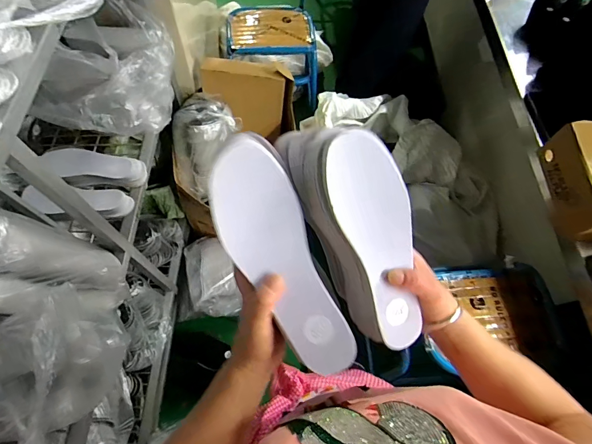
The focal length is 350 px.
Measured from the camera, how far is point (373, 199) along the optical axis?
1.112 ft

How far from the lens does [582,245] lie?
705 millimetres

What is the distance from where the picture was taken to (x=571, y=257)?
0.739 meters

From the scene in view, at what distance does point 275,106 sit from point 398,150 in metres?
0.477

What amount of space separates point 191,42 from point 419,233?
3.904 ft

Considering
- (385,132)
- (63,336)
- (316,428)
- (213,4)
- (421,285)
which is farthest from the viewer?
(213,4)

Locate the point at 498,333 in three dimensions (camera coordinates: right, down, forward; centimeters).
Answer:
(45.0, 24.7, 78.5)

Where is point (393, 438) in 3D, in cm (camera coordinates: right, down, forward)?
(7.5, 16.8, 27.3)

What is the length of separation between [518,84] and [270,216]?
0.943 m

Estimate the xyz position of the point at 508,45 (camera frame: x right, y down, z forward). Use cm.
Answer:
(60.6, -50.6, 101.0)

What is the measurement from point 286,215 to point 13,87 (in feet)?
1.267

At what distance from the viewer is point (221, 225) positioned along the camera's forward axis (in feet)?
1.032

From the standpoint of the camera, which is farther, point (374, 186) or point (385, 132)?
point (385, 132)

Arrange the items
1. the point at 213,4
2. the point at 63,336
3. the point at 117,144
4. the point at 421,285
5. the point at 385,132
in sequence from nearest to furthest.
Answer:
the point at 421,285, the point at 63,336, the point at 117,144, the point at 385,132, the point at 213,4

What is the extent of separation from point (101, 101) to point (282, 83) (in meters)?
0.554

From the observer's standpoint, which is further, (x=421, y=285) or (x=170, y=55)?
(x=170, y=55)

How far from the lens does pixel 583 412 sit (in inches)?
14.21

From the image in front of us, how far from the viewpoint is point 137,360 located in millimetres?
997

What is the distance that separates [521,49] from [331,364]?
1105 millimetres

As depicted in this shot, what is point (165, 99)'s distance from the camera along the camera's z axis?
894 millimetres

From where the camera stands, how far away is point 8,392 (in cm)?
46.9

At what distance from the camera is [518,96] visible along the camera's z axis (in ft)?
3.057

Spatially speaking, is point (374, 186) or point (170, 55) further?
point (170, 55)
